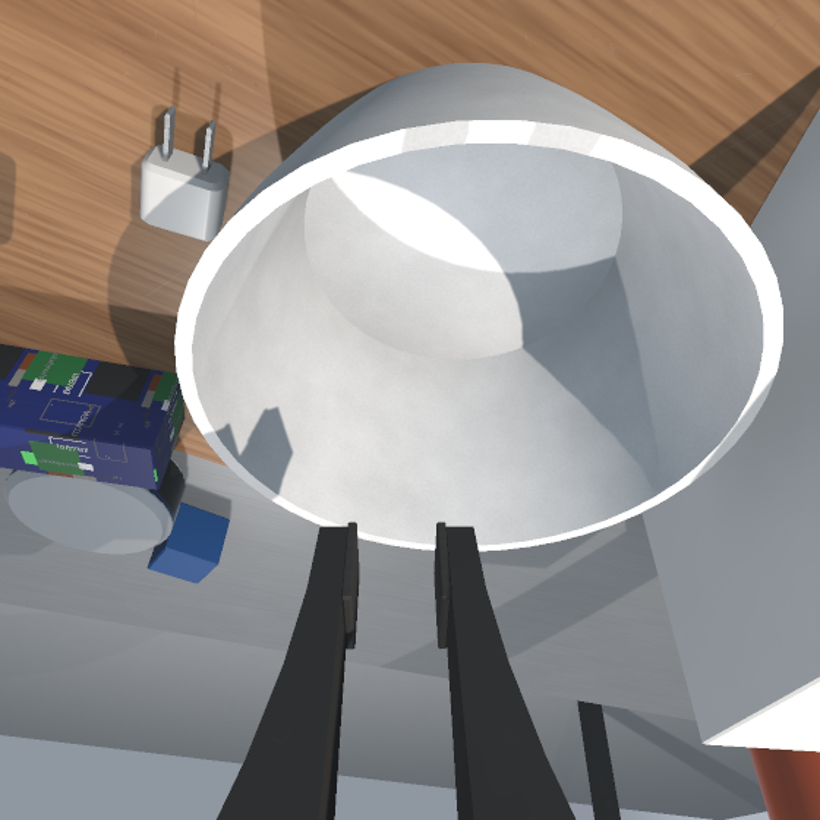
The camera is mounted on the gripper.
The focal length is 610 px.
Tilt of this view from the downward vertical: 48°
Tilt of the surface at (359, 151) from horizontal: 1°
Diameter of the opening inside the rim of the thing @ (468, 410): 15.5 centimetres
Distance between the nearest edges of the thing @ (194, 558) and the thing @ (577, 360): 17.2 centimetres
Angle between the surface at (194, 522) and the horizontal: 90°
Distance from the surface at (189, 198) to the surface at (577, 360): 15.7 centimetres
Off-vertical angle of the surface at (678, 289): 13°
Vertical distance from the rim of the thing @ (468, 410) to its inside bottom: 8.4 centimetres
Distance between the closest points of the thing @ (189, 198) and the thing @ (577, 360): 2.0 centimetres
